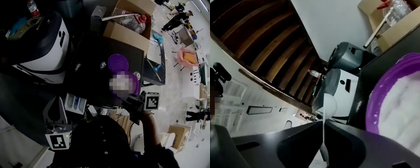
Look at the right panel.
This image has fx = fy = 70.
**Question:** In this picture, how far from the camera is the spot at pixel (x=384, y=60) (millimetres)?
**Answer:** 288 mm

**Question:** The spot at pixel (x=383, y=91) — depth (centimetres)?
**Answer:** 11.3 cm

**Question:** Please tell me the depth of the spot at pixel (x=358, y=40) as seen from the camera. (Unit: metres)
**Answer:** 1.065 m

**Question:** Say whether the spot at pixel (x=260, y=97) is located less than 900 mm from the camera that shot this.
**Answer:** no

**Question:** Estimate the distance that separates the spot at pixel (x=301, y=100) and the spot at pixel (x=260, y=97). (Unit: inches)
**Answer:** 58.1 in

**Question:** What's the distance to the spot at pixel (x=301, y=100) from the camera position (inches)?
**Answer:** 65.8 in

